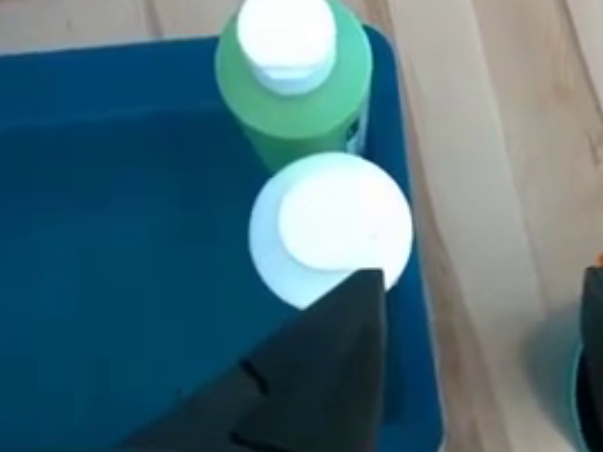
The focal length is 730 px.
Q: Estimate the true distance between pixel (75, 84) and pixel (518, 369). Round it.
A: 0.24m
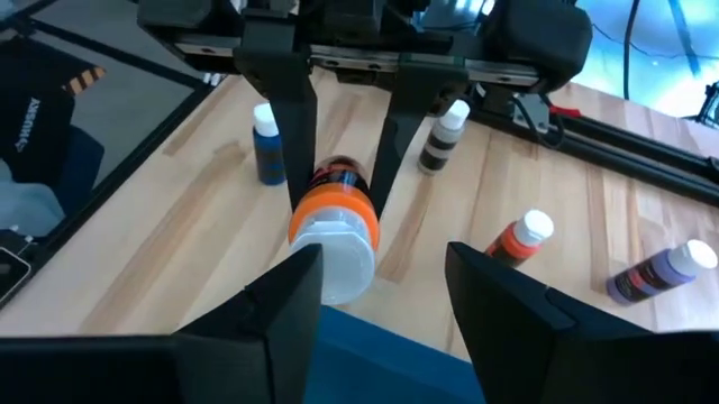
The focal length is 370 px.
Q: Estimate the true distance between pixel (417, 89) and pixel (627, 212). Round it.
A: 0.46m
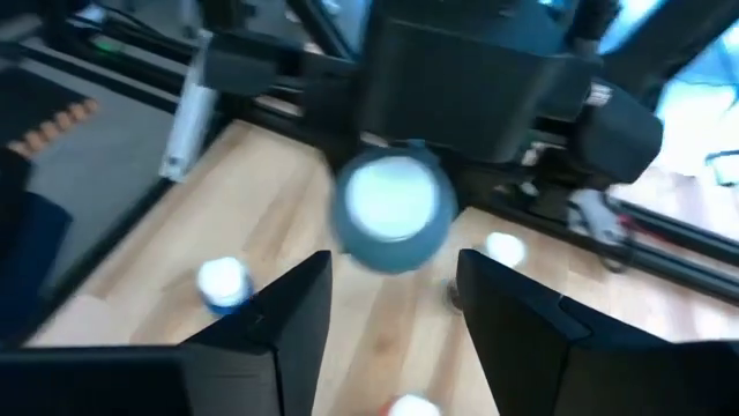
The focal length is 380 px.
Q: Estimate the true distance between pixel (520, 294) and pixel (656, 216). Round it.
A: 0.46m
